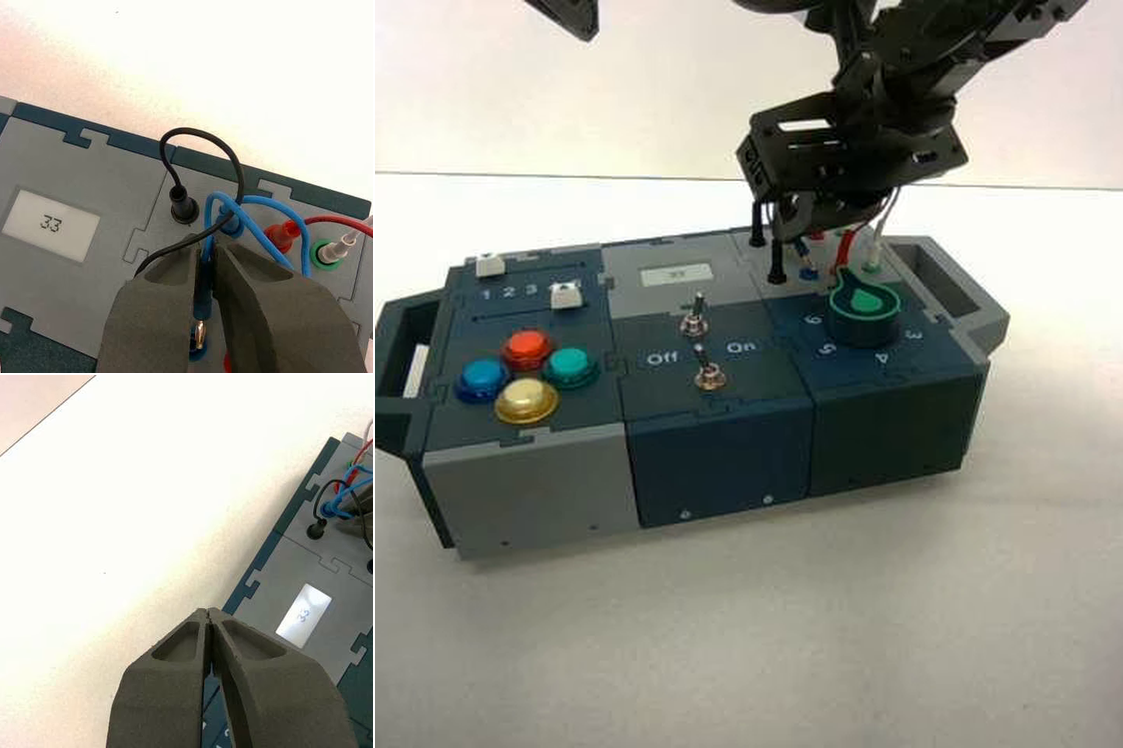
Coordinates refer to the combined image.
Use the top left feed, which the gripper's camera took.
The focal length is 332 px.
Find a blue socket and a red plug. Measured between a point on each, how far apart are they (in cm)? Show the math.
Blue socket: at (203, 349), depth ≈ 14.8 cm
Red plug: at (285, 232), depth ≈ 15.1 cm
Gap across the image ≈ 6.4 cm
Depth gap = 15.1 - 14.8 = 0.3 cm
Distance = √(gap across the image² + depth gap²) = √(6.4² + 0.3²) = 6.4 cm
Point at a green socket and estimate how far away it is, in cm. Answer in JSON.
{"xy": [316, 260], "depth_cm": 15.2}
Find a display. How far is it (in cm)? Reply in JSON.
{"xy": [50, 224], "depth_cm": 17.4}
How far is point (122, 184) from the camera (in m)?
0.175
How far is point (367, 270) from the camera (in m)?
0.151
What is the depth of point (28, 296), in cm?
16.4
